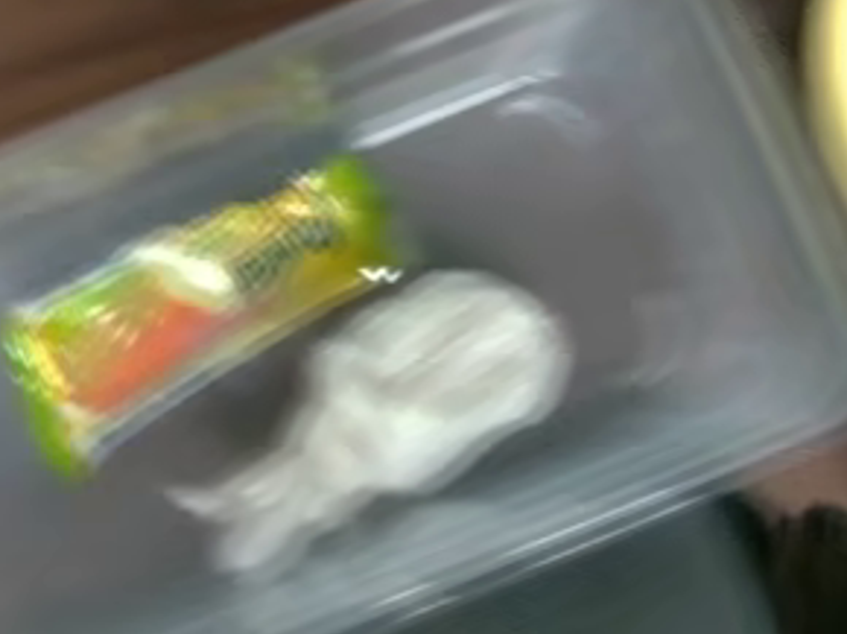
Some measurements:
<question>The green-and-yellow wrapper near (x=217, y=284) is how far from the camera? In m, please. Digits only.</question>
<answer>0.307</answer>
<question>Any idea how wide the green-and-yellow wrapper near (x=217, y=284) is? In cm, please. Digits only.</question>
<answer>5.0</answer>
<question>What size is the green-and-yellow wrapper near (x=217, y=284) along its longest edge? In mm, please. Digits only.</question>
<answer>135</answer>
